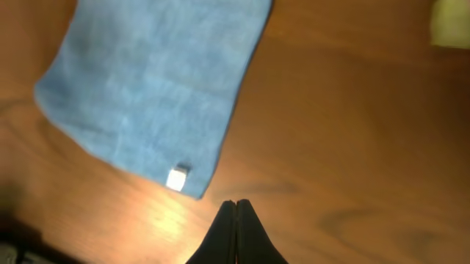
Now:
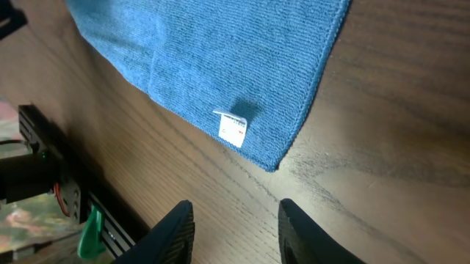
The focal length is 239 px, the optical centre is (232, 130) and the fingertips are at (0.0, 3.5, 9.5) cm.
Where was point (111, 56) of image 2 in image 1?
[79, 137]
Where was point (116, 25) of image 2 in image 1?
[86, 116]
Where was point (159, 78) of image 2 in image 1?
[124, 153]
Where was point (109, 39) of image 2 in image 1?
[78, 126]
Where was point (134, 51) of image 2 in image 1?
[100, 135]
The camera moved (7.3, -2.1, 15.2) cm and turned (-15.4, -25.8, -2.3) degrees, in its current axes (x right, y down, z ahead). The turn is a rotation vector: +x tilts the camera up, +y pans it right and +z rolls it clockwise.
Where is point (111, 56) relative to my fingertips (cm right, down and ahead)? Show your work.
Match in image 1: (79, 137)
Lens distortion: small
Corrected for the turn = (79, 137) rotated by (15.4, 25.8, 2.3) degrees = (203, 71)
Parallax in x = 203 - 111 = 92 px
Pixels from centre = 203 - 232 = -29 px
Depth = (focal length × move right - pixels from centre × move ahead) / parallax = (239 × 7.3 - (-29) × 15.2) / 92 = (1744.7 - (-440.8)) / 92 = 2185.5 / 92 = 23.8 cm
Right of the camera = (x - centre x) × depth / focal length = (111 - 232) × 23.8 / 239 = -12.0 cm
Down from the camera = (y - centre y) × depth / focal length = (56 - 130) × 23.8 / 239 = -7.4 cm
Offset = (right, down, depth) - fingertips = (-12.0, -7.4, 23.8) - (0.0, 3.5, 9.5) = (-12.0, -10.9, 14.3) cm
Between the fingers? no
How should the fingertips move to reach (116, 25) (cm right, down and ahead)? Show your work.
Match in image 1: (86, 116)
Lens distortion: small
Corrected for the turn = (86, 116) rotated by (15.4, 25.8, 2.3) degrees = (207, 52)
Parallax in x = 207 - 116 = 91 px
Pixels from centre = 207 - 232 = -25 px
Depth = (focal length × move right - pixels from centre × move ahead) / parallax = (239 × 7.3 - (-25) × 15.2) / 91 = (1744.7 - (-380)) / 91 = 2124.7 / 91 = 23.3 cm
Right of the camera ≈ -11.5 cm
Down from the camera ≈ -10.4 cm
Offset = (right, down, depth) - fingertips = (-11.5, -10.4, 23.3) - (0.0, 3.5, 9.5) = (-11.5, -13.9, 13.8) cm
Between the fingers? no
